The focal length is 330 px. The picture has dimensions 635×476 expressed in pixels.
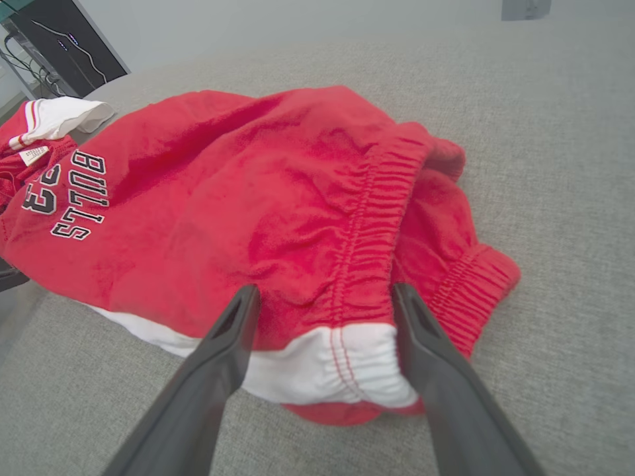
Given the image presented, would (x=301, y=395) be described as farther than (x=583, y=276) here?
No

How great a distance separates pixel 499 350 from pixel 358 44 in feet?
0.962

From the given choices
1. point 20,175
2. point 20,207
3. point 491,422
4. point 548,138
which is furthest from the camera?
point 20,175

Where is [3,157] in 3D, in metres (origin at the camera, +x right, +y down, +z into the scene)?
(-0.312, -0.081, 0.315)

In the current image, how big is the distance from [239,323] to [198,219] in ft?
0.211

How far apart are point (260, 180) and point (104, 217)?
131 mm

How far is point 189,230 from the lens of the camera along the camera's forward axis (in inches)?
5.40

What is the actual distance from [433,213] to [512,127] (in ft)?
0.357

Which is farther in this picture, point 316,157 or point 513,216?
point 513,216

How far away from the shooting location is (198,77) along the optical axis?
0.391m

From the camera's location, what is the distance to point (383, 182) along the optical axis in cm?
10.2

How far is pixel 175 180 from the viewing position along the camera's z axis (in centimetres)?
19.0

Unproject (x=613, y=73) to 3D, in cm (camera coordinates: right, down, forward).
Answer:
(18.0, -10.1, 18.9)

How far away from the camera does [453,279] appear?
106 millimetres

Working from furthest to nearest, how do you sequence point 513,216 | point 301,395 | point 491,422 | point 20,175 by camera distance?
1. point 20,175
2. point 513,216
3. point 301,395
4. point 491,422

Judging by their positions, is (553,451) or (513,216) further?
(513,216)

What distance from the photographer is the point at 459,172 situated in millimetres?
151

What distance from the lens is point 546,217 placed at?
141 millimetres

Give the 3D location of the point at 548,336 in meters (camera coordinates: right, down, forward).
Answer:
(0.083, 0.035, 0.114)

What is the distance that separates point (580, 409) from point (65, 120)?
0.454m

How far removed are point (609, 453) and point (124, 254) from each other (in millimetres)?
215

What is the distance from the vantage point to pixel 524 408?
0.344 feet

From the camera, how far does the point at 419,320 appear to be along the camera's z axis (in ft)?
0.276
